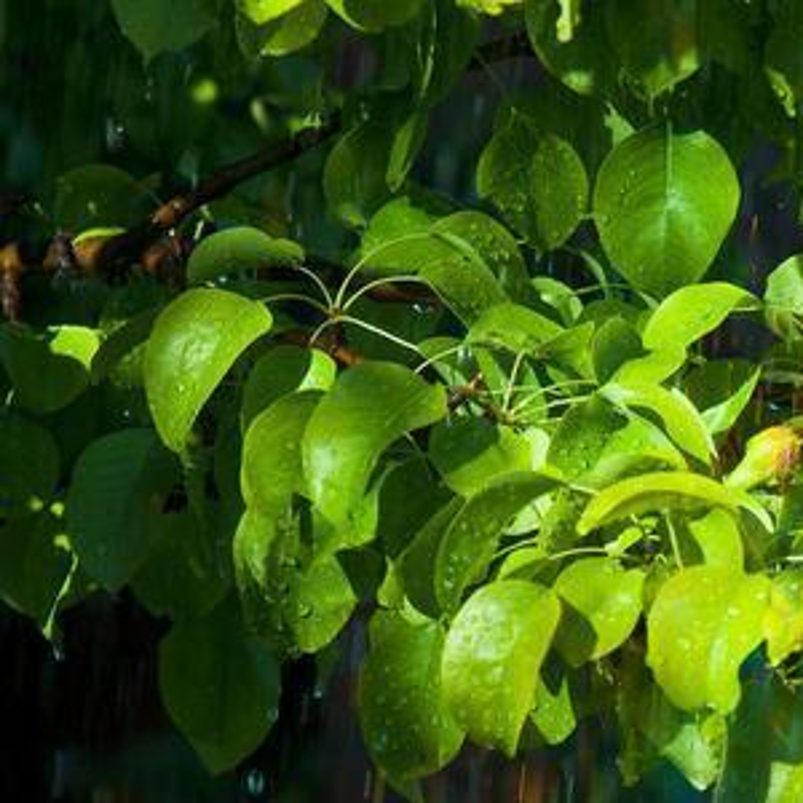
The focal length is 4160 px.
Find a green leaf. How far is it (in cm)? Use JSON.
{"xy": [499, 659], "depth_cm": 134.2}
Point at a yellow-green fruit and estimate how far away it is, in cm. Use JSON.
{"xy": [766, 459], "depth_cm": 147.0}
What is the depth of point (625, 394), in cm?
141.2
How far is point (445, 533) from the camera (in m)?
1.366
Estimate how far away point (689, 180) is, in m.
1.551
